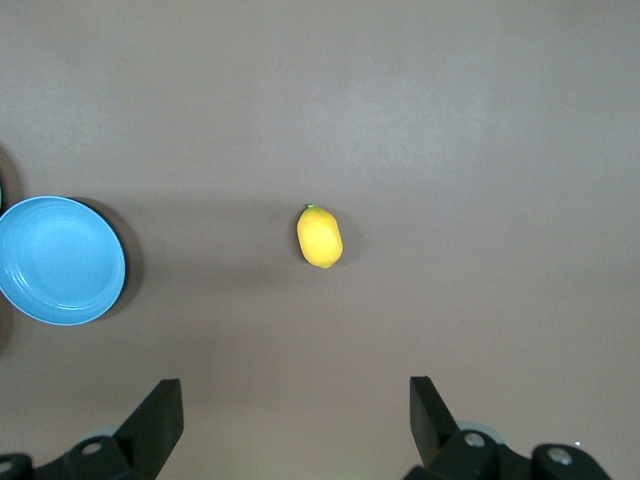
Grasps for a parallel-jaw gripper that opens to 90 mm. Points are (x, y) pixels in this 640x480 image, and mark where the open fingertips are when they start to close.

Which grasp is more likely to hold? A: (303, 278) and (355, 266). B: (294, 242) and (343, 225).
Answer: B

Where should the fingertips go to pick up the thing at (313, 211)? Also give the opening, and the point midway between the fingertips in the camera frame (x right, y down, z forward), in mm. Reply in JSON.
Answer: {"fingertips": [[293, 243], [346, 229]], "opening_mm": 79, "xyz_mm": [-4, -8, 561]}

